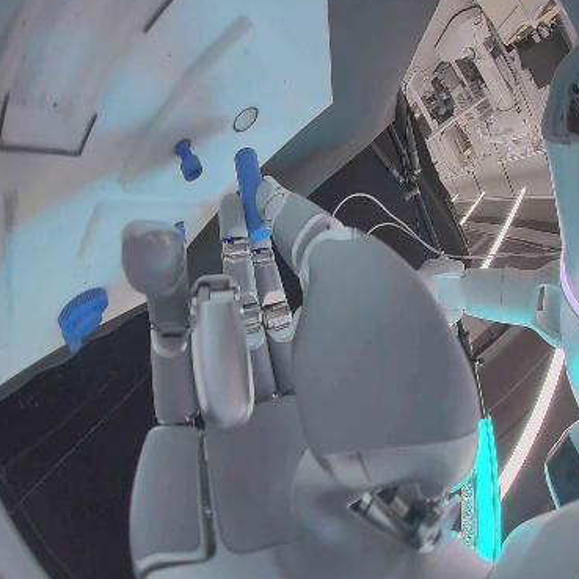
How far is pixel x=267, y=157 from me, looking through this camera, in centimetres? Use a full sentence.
In camera coordinates, pixel x=267, y=157 has a depth of 22.6 centimetres.

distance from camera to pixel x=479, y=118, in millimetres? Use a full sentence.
From the viewpoint of this photo, pixel x=479, y=118 is 1946 millimetres away.

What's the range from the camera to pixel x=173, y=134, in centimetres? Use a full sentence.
The camera is separated from pixel x=173, y=134 by 10.4 centimetres.

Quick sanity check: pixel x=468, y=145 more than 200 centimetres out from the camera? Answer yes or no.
Yes.

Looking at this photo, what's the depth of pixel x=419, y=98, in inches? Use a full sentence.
Measured from the camera, pixel x=419, y=98 is 93.3 inches away.

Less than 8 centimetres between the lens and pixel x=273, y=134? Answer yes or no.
No.

